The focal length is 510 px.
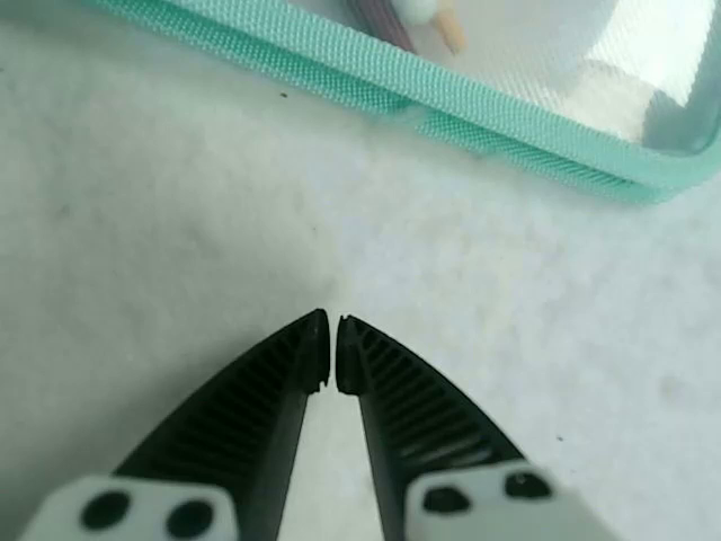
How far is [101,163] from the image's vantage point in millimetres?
158

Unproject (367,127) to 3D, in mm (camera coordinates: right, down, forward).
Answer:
(-2, -49, 173)

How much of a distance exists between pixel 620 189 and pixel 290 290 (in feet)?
0.407

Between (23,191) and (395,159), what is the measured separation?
0.116 meters

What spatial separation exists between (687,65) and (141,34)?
0.638 feet

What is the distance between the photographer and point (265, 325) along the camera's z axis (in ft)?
0.539

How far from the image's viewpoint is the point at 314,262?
6.62 inches

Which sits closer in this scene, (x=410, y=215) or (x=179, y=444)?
(x=179, y=444)

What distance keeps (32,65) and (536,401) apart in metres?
0.198

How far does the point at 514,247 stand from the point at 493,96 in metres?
0.052

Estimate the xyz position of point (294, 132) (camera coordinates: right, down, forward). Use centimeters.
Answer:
(-2.6, -4.6, 16.8)

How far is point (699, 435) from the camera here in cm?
19.3

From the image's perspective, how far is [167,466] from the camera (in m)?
0.089

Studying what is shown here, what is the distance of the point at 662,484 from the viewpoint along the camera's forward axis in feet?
0.621

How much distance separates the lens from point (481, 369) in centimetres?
17.8

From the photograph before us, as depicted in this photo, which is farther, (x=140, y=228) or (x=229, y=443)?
(x=140, y=228)

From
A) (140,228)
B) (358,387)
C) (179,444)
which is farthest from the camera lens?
(140,228)

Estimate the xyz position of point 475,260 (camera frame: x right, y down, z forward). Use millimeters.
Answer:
(36, -4, 179)

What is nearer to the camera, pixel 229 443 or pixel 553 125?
pixel 229 443

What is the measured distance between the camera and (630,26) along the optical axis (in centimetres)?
18.8

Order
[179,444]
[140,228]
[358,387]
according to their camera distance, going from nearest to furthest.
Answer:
[179,444], [358,387], [140,228]

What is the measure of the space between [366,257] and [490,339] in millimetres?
53

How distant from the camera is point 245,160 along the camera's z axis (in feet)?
0.542
